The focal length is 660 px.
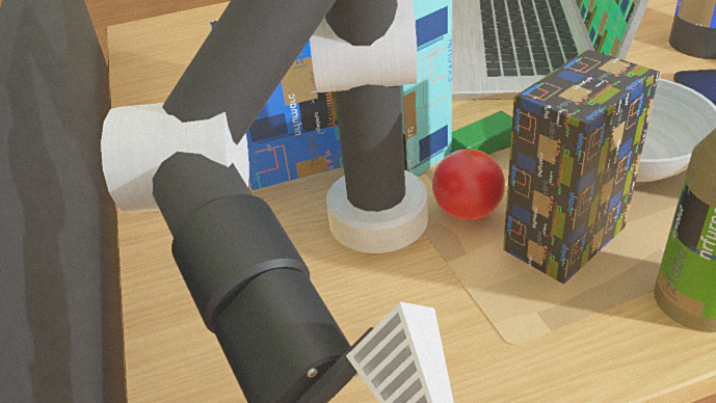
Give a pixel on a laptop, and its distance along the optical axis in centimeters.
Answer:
[555, 12], 89.2 centimeters

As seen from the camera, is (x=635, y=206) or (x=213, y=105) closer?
(x=213, y=105)

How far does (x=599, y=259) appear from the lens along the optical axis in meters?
0.55

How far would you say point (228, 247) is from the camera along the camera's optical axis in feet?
1.11

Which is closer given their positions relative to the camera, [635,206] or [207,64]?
[207,64]

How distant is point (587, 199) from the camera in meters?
0.49

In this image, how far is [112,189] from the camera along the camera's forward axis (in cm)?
39.5

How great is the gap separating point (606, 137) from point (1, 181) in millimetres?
396

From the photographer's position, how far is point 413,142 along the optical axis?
2.051 feet

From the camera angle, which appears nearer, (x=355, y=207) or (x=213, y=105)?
(x=213, y=105)

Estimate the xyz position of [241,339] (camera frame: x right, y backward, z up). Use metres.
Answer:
(-0.057, -0.325, -0.068)

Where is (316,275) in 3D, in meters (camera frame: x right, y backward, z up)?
(-0.035, -0.560, -0.063)

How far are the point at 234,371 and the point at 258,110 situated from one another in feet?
0.54

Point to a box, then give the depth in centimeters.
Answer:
(575, 160), 45.5 centimeters

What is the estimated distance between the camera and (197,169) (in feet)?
1.24

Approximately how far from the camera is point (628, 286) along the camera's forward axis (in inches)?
20.53

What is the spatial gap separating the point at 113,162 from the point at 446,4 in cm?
32.2

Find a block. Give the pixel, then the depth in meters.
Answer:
(484, 134), 0.662 meters

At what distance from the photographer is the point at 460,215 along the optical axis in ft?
1.89

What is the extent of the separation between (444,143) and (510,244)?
14.8 centimetres
